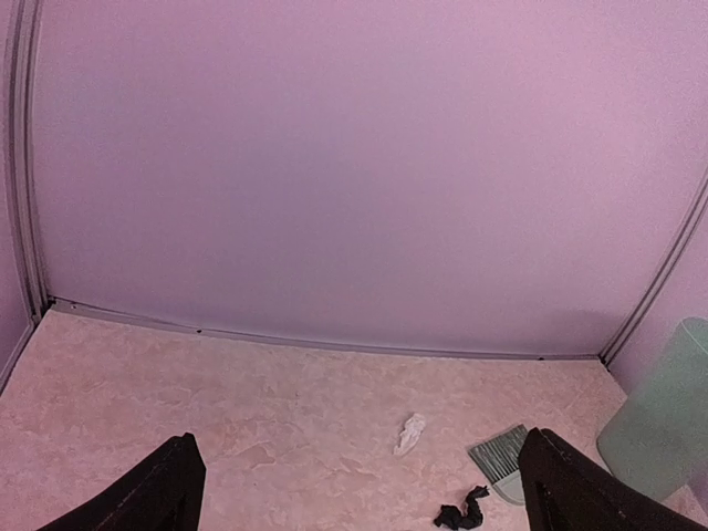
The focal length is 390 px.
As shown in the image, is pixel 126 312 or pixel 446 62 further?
pixel 126 312

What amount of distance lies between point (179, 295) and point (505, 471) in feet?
1.731

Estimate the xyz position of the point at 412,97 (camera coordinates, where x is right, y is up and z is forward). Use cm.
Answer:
(6.9, 20.4, 44.2)

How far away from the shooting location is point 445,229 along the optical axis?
551mm

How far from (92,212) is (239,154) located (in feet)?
0.731

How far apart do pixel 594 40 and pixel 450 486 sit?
25.26 inches

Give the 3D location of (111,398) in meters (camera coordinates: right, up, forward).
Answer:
(-0.293, -0.159, 0.388)

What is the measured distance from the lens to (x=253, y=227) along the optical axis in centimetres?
49.8

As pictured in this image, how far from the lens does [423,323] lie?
2.109 feet

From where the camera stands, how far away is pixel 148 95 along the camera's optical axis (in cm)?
38.0

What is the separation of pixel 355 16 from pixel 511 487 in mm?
618

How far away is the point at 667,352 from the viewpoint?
442mm

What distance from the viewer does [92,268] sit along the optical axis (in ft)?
1.586

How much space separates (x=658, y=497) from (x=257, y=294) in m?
0.709

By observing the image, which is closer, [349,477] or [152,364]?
[349,477]

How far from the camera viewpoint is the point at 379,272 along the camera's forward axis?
570 millimetres

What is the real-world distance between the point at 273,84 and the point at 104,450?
0.451 metres

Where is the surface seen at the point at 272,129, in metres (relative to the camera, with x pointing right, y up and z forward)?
(-0.097, 0.160, 0.435)

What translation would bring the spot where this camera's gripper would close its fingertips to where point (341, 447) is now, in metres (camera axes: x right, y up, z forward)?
(-0.018, -0.171, 0.349)

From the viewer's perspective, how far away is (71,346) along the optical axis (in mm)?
423

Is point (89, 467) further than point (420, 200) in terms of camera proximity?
No

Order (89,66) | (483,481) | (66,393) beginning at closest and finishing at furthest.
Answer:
(89,66) → (66,393) → (483,481)

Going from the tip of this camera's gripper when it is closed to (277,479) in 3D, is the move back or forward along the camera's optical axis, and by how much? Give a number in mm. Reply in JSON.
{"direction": "forward", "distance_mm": 286}

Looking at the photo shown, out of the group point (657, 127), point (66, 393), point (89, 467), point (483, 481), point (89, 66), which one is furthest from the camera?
point (657, 127)

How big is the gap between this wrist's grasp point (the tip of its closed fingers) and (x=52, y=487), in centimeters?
39.4

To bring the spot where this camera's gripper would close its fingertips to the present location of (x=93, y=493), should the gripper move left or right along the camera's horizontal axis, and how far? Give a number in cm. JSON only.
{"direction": "left", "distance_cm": 26.5}

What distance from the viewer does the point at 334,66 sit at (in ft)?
1.335
